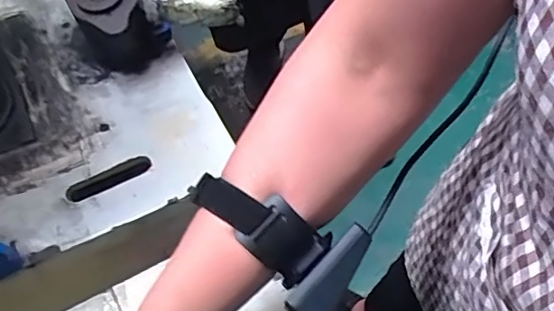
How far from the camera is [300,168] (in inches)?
12.84

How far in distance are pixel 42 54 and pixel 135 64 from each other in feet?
0.348

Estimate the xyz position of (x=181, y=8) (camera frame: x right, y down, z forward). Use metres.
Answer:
(-0.088, -0.137, 0.567)

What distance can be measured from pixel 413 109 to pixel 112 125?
347 mm

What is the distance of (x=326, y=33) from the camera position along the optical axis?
0.339m

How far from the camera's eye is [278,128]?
0.335 meters

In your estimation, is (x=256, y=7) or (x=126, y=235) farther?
(x=256, y=7)

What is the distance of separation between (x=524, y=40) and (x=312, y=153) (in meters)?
0.128

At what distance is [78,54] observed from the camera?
632 mm

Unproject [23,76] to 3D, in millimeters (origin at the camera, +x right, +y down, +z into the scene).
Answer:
(-262, -80, 628)

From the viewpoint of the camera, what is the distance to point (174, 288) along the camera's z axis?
0.324m

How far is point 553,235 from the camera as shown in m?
0.293

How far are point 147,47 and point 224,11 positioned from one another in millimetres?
103

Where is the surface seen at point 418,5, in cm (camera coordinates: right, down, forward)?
(7.4, -7.6, 29.7)

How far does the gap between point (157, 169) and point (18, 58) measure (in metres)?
0.218

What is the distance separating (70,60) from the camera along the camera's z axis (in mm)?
632

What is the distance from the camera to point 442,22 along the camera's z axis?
298 mm

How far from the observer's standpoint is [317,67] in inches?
13.20
